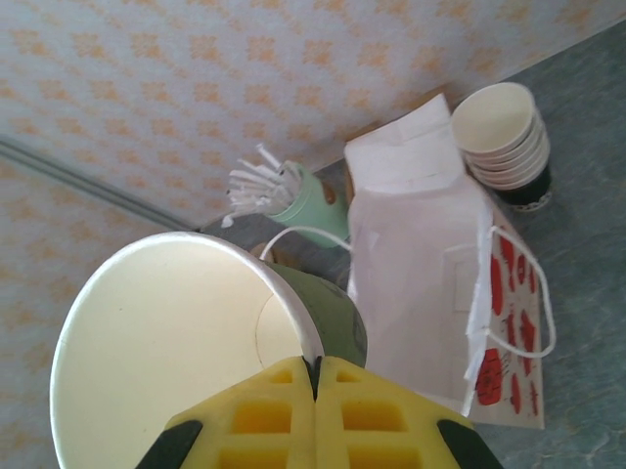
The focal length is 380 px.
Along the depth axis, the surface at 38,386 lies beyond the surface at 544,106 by 14.3 cm.
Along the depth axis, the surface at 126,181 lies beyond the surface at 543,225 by 41.9 cm.
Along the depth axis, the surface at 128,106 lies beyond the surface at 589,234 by 25.5 cm.
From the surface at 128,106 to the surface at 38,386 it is 57.0 cm.
